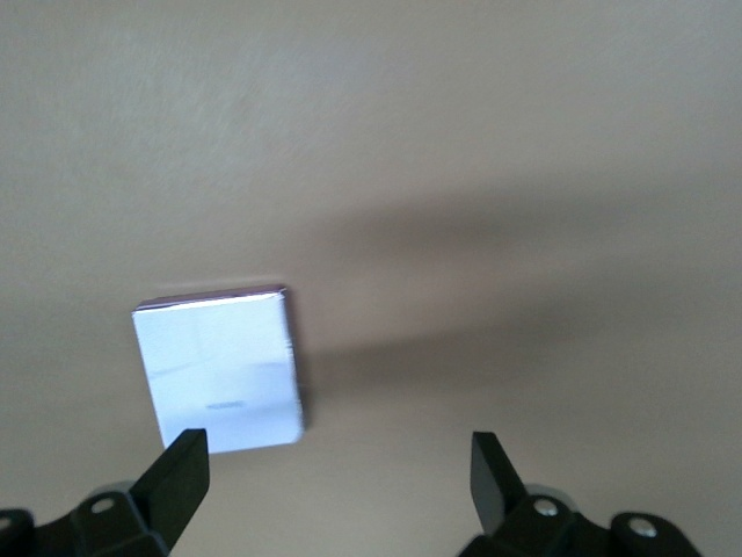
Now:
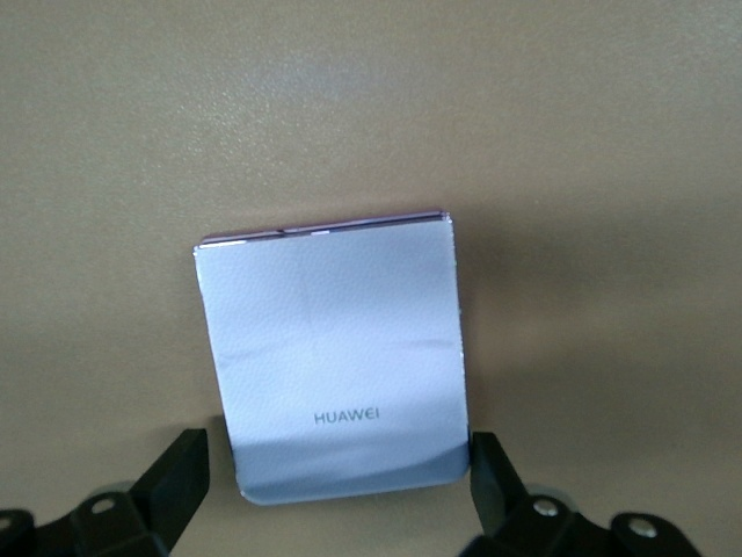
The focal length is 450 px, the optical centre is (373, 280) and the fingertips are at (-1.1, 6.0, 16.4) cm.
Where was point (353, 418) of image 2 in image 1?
[229, 406]
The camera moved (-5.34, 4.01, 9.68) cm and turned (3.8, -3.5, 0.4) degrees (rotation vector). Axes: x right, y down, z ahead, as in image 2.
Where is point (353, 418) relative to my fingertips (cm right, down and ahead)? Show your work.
Same point in image 1: (229, 406)
Lens distortion: small
Corrected for the turn = (229, 406) rotated by (-3.8, 3.5, -0.4) degrees = (257, 437)
Shift in x = 257 - 353 = -96 px
Pixels from centre = 257 - 373 = -116 px
Depth = (focal length * move right - pixels from centre * move ahead) / shift = (450 * (-5.34) - (-116) * 9.68) / (-96) = (-2403 - (-1122.88)) / (-96) = -1280.12 / (-96) = 13.3 cm
Right of the camera = (x - centre x) * depth / focal length = (353 - 373) * 13.3 / 450 = -0.6 cm
Down from the camera = (y - centre y) * depth / focal length = (418 - 280) * 13.3 / 450 = 4.1 cm
From the fingertips = (right, down, depth) - fingertips = (-0.6, 4.1, 13.3) - (-1.1, 6.0, 16.4) = (0.5, -1.9, -3.1) cm
Between the fingers? no
